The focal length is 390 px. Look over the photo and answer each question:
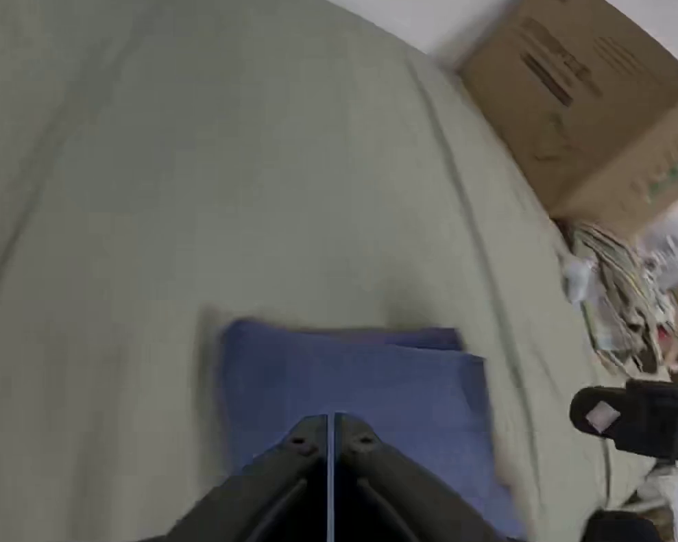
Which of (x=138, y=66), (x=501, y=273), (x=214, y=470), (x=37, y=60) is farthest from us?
(x=501, y=273)

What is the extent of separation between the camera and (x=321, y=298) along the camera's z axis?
1.012ft

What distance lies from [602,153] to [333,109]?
65.5 cm

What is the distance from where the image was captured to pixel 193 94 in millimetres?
352

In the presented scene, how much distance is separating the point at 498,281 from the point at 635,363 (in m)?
0.54

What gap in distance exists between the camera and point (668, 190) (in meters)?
0.84

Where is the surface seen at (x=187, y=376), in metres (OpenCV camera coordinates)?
(-0.090, 0.063, 0.216)

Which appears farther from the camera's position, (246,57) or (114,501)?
(246,57)

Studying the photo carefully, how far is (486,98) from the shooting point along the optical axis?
3.337 feet

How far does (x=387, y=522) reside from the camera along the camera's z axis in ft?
0.22

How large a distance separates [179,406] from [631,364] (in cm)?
86.7

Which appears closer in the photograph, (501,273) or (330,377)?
(330,377)

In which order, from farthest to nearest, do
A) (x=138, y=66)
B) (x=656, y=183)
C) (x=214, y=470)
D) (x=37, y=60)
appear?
1. (x=656, y=183)
2. (x=138, y=66)
3. (x=37, y=60)
4. (x=214, y=470)

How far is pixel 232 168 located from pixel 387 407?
0.24 metres

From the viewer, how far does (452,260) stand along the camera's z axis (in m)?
0.45

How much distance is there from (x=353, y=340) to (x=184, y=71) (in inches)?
13.01

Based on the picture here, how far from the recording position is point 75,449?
0.516 feet

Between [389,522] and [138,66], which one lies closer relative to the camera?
[389,522]

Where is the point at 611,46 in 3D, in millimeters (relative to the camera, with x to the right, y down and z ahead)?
(667, -539, 692)

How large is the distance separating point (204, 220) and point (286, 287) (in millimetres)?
81

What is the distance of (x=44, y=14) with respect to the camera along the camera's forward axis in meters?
0.29

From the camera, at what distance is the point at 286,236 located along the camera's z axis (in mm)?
322

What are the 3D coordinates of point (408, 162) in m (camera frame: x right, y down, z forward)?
(0.097, -0.152, 0.526)
